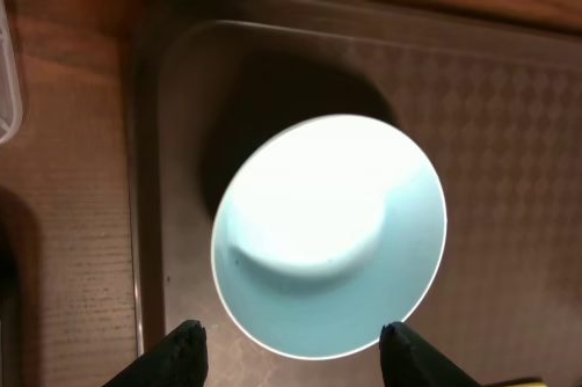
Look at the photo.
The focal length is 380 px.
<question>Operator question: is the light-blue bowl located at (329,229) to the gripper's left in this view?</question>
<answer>no</answer>
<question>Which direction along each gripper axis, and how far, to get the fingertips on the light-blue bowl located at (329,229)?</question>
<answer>2.3 cm right, 3.8 cm down and 12.6 cm forward</answer>
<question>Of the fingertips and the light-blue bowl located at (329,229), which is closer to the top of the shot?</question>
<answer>the light-blue bowl located at (329,229)</answer>
